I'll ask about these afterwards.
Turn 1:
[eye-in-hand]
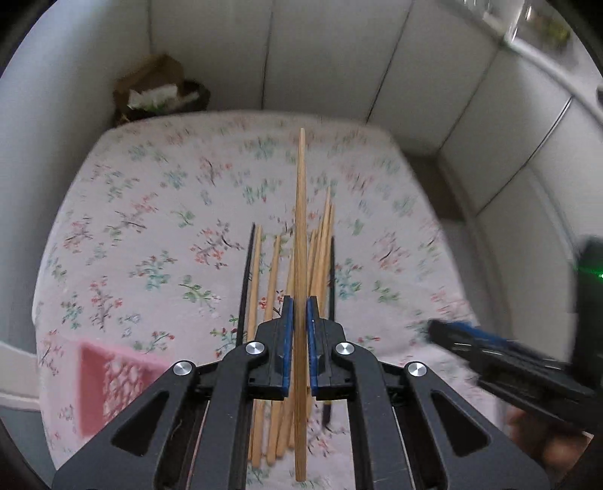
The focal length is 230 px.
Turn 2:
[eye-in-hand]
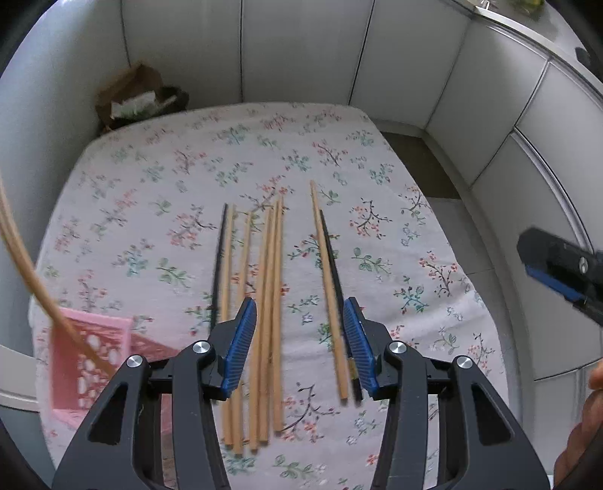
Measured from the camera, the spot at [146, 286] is 8 inches away.
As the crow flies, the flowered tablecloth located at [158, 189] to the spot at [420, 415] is 13 inches.
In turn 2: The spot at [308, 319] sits 8 inches from the camera.
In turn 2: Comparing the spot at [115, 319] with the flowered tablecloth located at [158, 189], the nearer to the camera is the spot at [115, 319].
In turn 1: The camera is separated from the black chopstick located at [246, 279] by 9 inches.
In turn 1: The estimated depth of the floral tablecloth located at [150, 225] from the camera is 9 inches.
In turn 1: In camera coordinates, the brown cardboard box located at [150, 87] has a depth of 16 inches.
